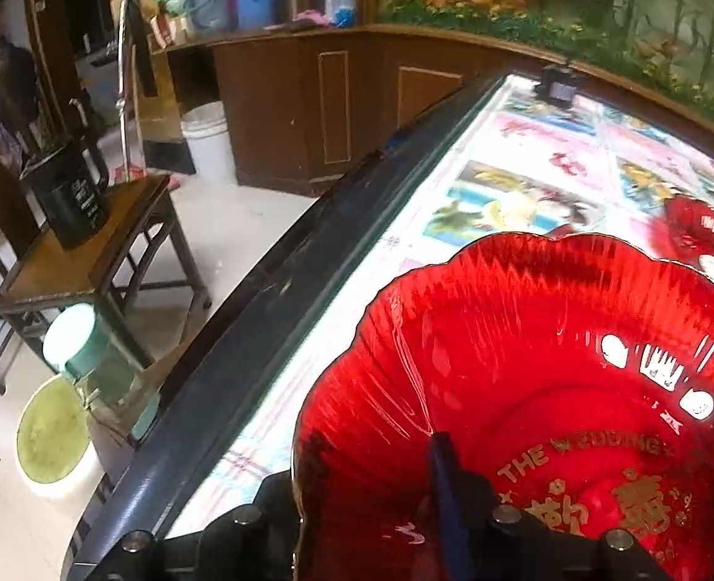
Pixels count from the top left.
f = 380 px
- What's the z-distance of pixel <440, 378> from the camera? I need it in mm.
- 134 mm
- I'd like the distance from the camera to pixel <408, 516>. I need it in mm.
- 104 mm
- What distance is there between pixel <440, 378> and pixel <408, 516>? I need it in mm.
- 51 mm
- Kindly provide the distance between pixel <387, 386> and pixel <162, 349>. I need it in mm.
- 1067 mm
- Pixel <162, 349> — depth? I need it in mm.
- 1010 mm
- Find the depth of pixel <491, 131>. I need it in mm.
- 349 mm
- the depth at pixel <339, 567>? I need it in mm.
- 79 mm
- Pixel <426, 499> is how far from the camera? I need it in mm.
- 110 mm
